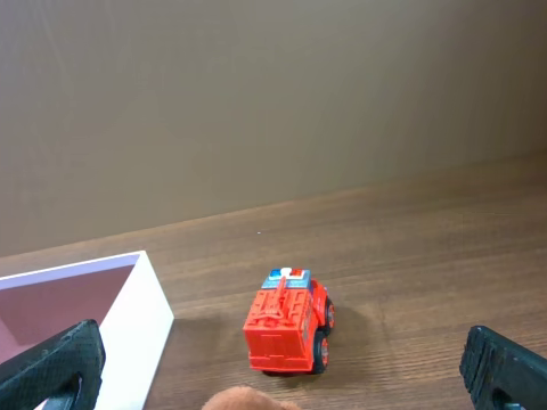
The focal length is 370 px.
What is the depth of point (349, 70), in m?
0.551
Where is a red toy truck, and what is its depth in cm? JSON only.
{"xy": [288, 324], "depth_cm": 27.8}
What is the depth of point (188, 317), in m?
0.409
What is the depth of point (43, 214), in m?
0.640
